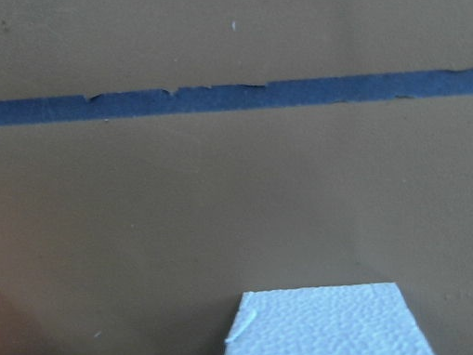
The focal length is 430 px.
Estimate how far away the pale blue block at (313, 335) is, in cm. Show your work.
Physical span ≈ 6.0 cm
Endpoints: (229, 335), (423, 335)
Span in pixels = 423 - 229 = 194 px
Distance = focal length × physical span / span in pixels = 430 × 6.0 / 194 = 13.3 cm
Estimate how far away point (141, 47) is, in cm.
16.6
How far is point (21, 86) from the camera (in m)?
0.170
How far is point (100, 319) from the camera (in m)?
0.180
